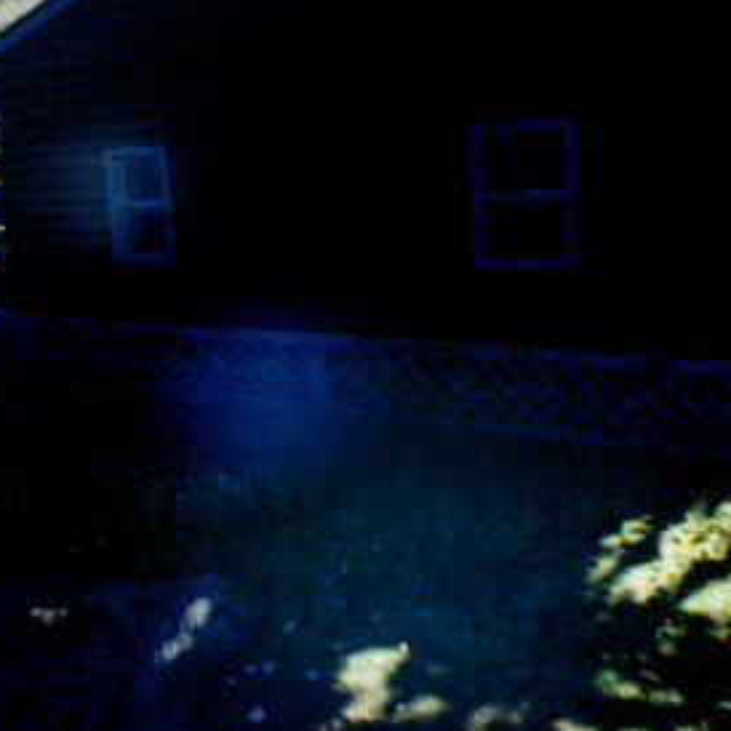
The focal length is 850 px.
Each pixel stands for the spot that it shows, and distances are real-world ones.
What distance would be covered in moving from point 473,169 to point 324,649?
5.52m

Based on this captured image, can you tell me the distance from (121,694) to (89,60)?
27.4ft

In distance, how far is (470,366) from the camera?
10.5m

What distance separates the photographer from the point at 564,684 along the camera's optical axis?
625cm

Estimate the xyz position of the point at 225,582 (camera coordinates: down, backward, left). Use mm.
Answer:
(1699, -6872, 1141)

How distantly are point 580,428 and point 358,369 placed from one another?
3.51 m

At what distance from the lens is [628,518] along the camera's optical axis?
340 inches

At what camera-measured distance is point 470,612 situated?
7.04m

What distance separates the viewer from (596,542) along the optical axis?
819 cm

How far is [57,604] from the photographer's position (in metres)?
6.59

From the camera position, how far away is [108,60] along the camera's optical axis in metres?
10.8

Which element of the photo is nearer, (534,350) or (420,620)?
(420,620)

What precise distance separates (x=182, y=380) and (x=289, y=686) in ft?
21.4

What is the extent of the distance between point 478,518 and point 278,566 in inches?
79.0

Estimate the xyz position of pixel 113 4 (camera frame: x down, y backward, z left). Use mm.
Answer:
(-4825, -10553, 3321)

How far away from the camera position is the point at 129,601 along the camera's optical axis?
6603mm

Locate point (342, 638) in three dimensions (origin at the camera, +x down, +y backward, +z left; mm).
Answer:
(2002, -6702, 229)

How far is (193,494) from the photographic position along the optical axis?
8.99 metres

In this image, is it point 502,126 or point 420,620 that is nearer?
point 420,620

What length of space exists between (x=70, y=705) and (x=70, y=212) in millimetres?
7705
